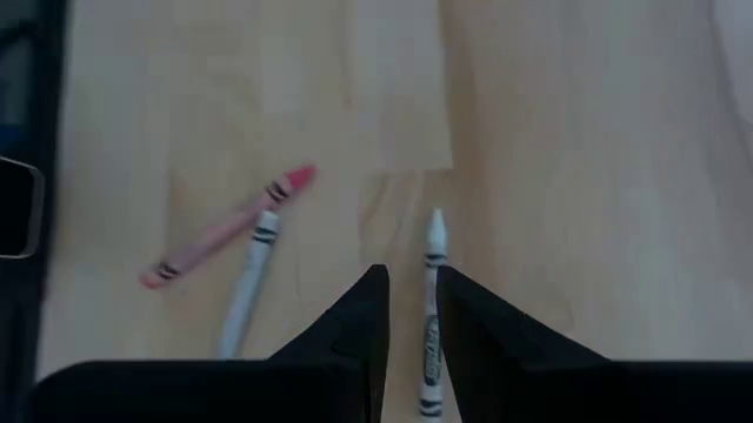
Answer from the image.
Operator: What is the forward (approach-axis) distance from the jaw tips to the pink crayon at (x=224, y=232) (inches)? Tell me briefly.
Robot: It's 2.7in.
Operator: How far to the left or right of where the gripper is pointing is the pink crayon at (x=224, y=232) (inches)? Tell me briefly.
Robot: It comes to 3.3in to the left.
